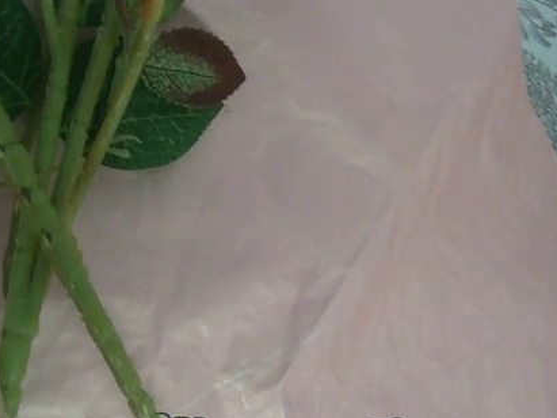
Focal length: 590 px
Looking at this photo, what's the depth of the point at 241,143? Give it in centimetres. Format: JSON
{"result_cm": 15.9}
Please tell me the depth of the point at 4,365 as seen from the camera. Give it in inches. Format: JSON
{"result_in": 4.6}
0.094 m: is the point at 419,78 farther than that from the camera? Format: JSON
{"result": true}
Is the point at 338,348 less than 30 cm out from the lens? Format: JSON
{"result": true}
